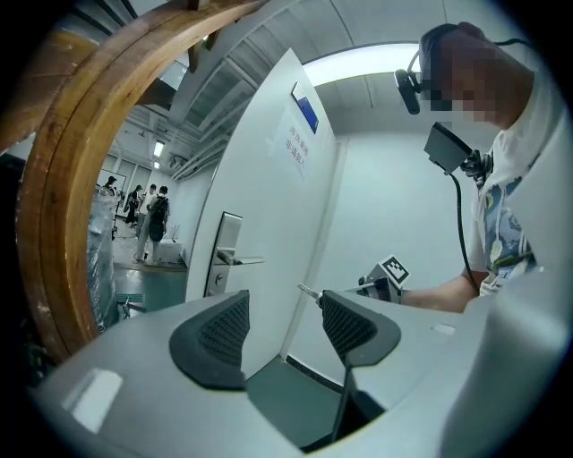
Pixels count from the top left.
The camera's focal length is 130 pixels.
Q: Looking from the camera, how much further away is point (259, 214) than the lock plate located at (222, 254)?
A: 10.6 centimetres
